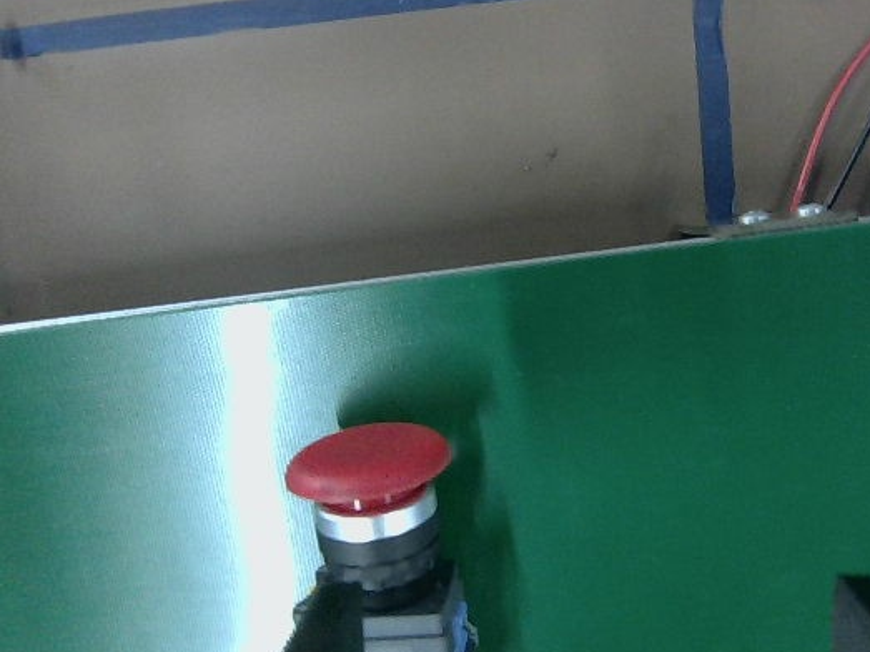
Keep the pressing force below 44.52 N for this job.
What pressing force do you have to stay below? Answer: I have to stay below 44.52 N.
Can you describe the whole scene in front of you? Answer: A red mushroom-shaped push button with a silver collar and a black body is in front of a shiny green surface. Beyond the green surface's edge is a brownish-grey area marked with strips of blue tape. At the upper right, a red wire and a black wire run to a small part with two screw heads.
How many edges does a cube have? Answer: Twelve edges
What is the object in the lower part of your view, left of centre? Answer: It is a red mushroom-shaped push button.
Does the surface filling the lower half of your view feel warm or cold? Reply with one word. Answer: Unknown
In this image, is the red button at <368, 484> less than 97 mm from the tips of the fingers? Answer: Yes.
